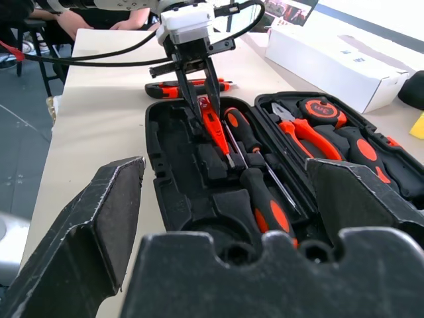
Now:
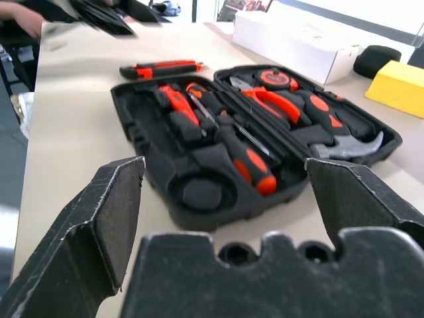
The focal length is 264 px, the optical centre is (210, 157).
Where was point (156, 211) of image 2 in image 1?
hidden
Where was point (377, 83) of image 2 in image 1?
out of view
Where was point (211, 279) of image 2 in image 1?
on the gripper
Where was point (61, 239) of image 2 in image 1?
on the gripper
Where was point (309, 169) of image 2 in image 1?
on the gripper
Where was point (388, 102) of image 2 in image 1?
out of view
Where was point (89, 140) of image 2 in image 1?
hidden
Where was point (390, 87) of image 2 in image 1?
out of view
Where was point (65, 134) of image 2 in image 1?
[88, 160]
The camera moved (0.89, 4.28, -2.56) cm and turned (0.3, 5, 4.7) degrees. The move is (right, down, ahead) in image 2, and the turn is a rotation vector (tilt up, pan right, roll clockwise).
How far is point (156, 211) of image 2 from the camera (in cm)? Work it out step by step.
Match in image 1: hidden, so can't triangulate
Estimated depth ≈ 22.7 cm
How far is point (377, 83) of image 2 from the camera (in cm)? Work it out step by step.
Match in image 1: out of view, so can't triangulate
Estimated depth ≈ 43.8 cm
